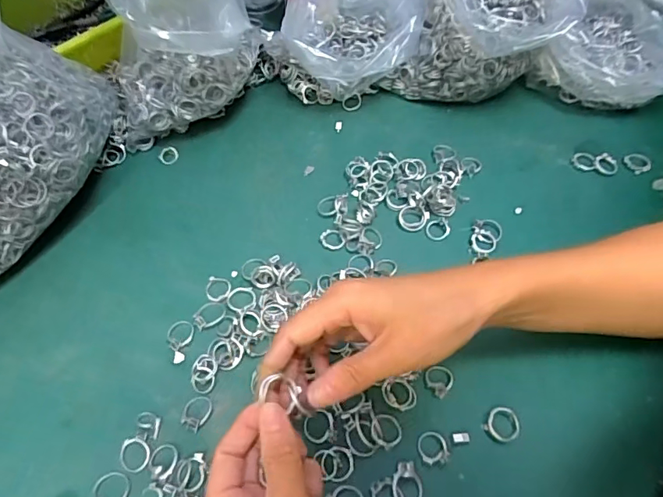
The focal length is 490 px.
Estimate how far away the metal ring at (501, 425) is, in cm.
32.7
